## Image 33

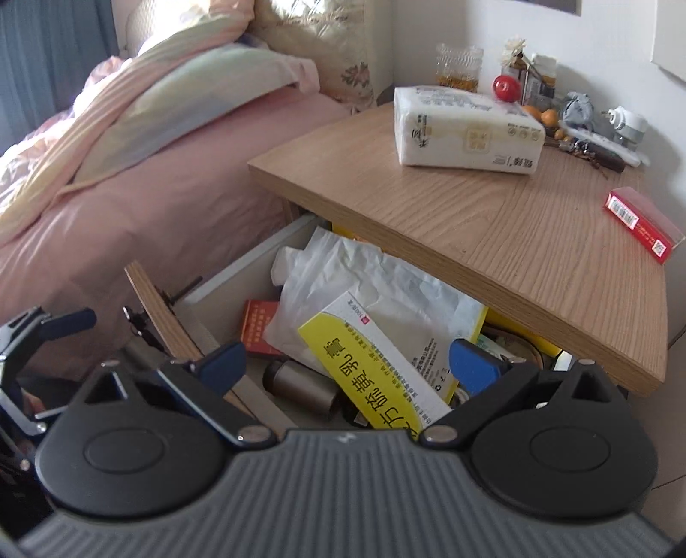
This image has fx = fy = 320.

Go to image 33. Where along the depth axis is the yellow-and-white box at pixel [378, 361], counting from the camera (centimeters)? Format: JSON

{"estimate_cm": 23.1}

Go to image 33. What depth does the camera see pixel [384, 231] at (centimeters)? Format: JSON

{"estimate_cm": 22.6}

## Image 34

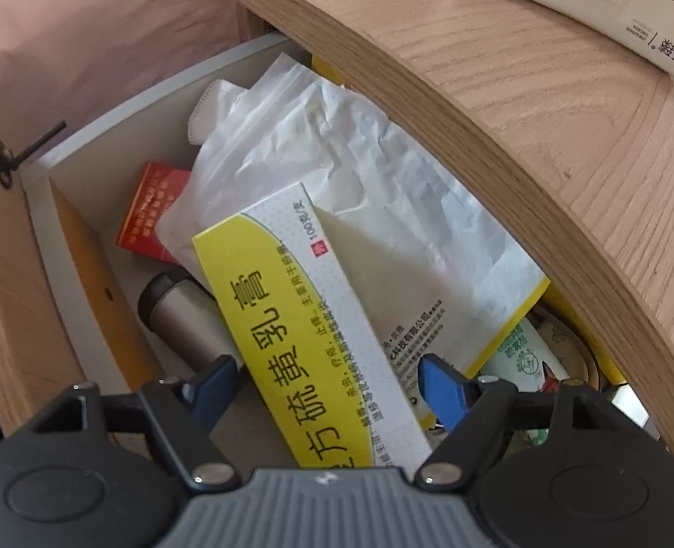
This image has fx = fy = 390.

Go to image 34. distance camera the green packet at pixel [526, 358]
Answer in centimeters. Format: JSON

{"estimate_cm": 17.8}

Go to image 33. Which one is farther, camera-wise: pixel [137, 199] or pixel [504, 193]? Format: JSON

{"estimate": "pixel [137, 199]"}

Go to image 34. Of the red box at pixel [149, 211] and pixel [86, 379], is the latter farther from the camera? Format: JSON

{"estimate": false}

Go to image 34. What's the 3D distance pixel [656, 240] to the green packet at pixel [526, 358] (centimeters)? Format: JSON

{"estimate_cm": 10.5}

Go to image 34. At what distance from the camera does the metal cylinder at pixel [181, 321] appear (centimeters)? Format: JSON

{"estimate_cm": 18.7}

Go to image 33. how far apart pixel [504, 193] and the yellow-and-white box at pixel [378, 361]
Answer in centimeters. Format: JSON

{"estimate_cm": 17.7}

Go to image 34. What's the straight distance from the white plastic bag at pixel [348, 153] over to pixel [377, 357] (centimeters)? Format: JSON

{"estimate_cm": 10.3}

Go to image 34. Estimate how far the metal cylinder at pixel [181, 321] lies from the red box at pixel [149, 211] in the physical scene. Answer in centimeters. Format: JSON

{"estimate_cm": 7.3}

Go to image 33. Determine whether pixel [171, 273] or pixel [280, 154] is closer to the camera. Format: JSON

{"estimate": "pixel [280, 154]"}

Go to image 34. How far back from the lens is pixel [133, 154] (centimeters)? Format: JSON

{"estimate_cm": 20.6}

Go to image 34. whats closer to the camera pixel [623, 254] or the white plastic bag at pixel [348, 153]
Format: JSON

{"estimate": "pixel [623, 254]"}

